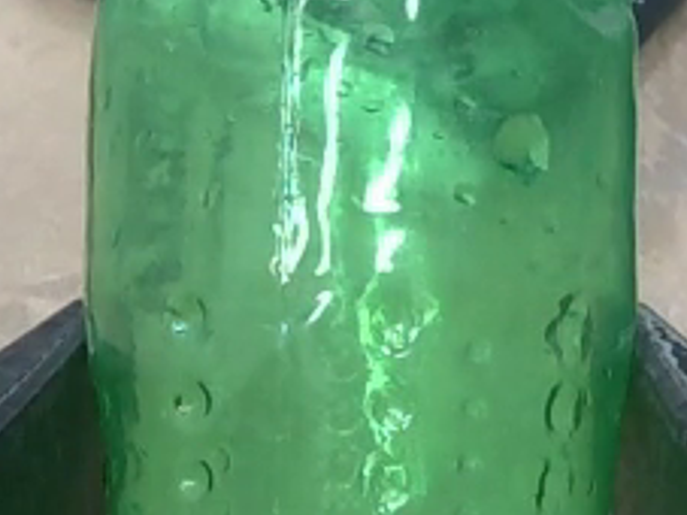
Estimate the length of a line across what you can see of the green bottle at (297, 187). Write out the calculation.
True size ≈ 5.5 cm
Edge pixels: (92, 187), (631, 187)
Apparent size = 631 − 92 = 539 px
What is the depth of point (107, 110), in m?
0.12
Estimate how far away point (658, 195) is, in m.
0.46
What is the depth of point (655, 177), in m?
0.46
